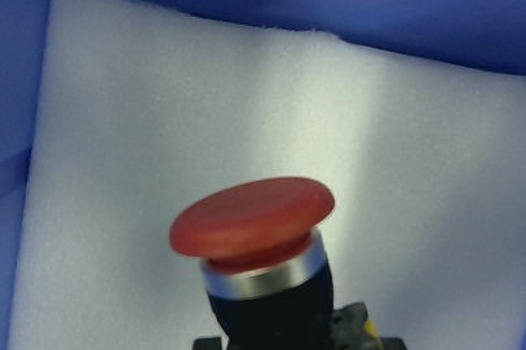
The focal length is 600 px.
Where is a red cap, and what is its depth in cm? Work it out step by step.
Position in the image: (248, 226)
Edge pixels: (170, 243), (332, 208)
Span in the image = √((332 − 170)² + (243 − 208)²) = 166 px
Physical span ≈ 4.0 cm
Depth = focal length × physical span ÷ span in the image = 600 × 4.0 ÷ 166 = 14.5 cm
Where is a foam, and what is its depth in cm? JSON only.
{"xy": [168, 107], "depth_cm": 19.9}
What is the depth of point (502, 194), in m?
0.206
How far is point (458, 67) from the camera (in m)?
0.200
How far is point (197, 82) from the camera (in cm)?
19.7
